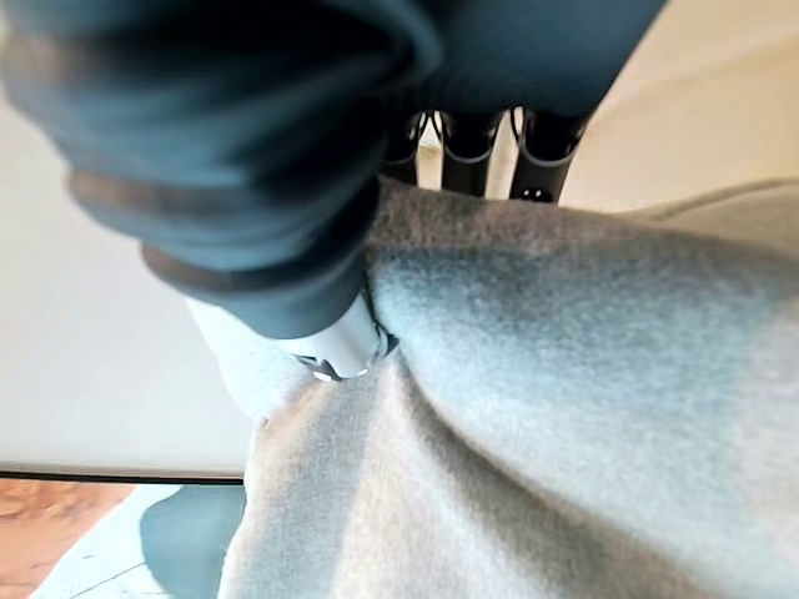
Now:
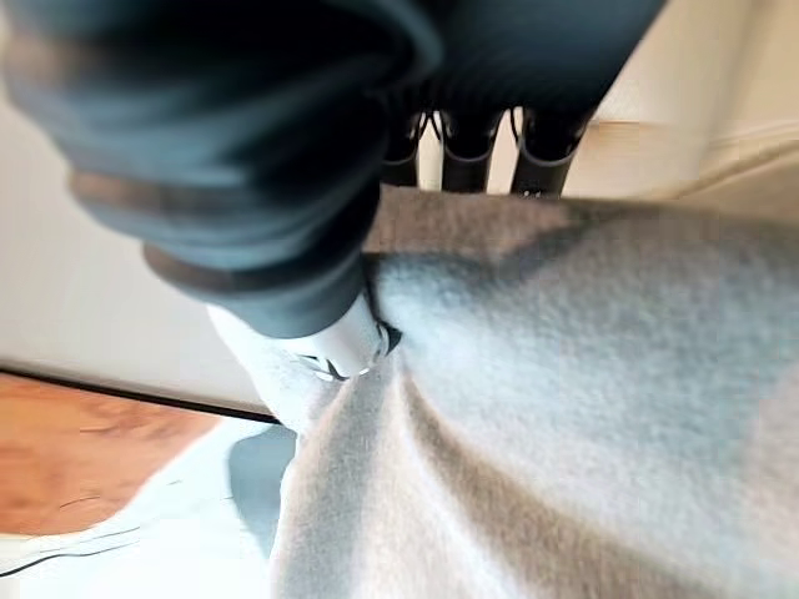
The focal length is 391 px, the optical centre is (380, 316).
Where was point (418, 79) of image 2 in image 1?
on the gripper
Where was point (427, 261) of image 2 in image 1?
moved
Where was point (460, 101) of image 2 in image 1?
on the gripper
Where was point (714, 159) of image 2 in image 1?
hidden
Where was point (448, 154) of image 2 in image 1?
on the gripper
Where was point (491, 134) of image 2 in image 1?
on the gripper
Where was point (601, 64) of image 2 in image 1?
on the gripper
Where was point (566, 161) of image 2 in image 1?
on the gripper
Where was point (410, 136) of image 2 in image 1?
on the gripper
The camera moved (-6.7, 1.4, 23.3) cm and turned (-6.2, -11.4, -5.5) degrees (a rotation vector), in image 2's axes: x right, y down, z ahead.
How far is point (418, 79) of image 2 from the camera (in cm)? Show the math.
Match in image 1: it moves with the camera, so can't triangulate
Depth ~ 6.2 cm
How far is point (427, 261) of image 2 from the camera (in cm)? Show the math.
Match in image 1: it moved, so can't triangulate
Depth ~ 9.4 cm
